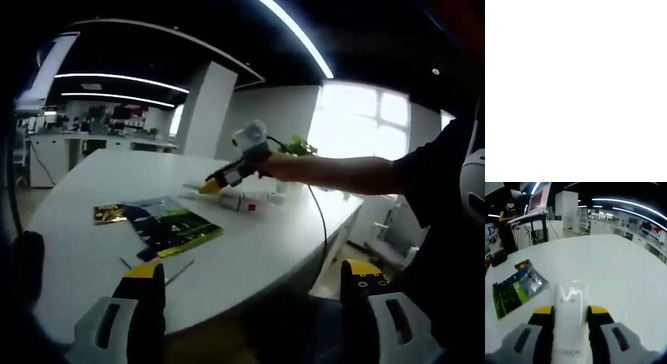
* **which farther the table near [631, 277] vs the point at [575, 298]:** The table near [631, 277].
* **which farther the point at [564, 221] vs the white tube near [570, 307]:** The point at [564, 221].
* **which farther the point at [516, 261] vs the point at [631, 316]:** The point at [516, 261].
* **which farther the point at [535, 307] vs the point at [582, 283]:** The point at [582, 283].
* **the point at [582, 283] → the white tube near [570, 307] length:** 6.9cm.
